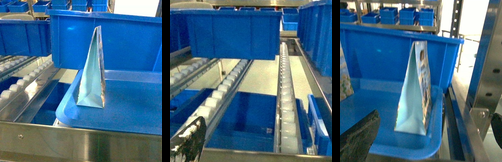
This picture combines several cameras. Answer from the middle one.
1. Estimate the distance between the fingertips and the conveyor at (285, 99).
32.6 cm
